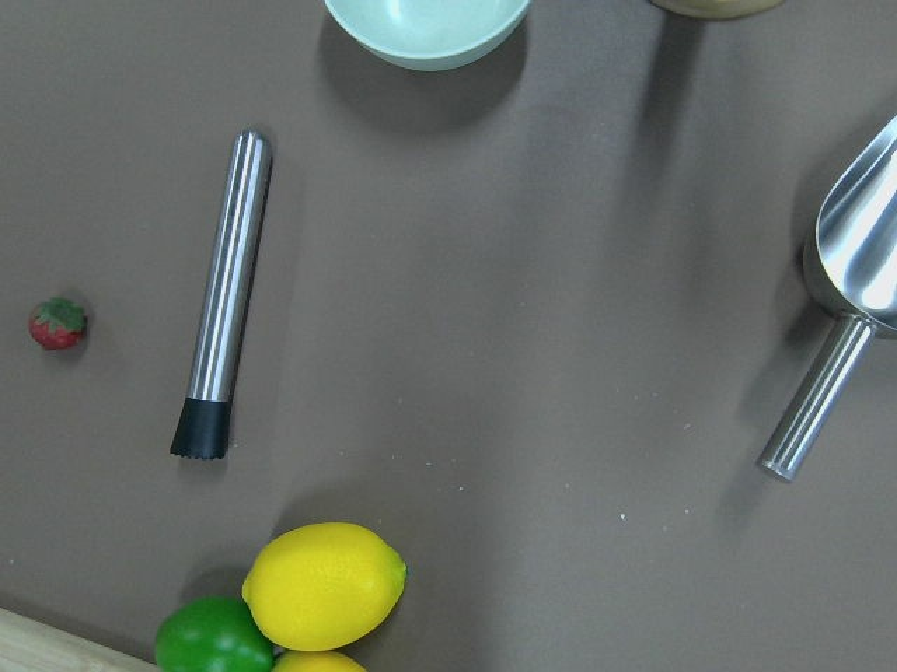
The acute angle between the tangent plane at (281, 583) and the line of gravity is 78 deg.
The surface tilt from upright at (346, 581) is 69 deg.
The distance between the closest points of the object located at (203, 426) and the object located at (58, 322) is 8 centimeters.
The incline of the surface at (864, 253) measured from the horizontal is 9 deg.
